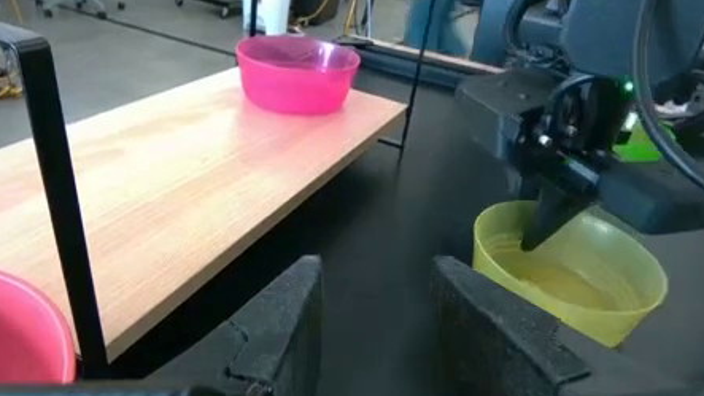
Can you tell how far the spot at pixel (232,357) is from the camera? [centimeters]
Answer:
Maybe 6.4 cm.
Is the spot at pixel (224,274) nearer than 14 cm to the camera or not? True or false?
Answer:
false
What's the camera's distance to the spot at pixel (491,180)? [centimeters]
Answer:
Its depth is about 51.3 cm.
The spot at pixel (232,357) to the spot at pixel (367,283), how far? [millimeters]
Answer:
It comes to 295 mm.
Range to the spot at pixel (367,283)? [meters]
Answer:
Depth: 0.355 m.
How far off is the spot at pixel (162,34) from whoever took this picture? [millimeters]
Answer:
Its depth is about 3475 mm.
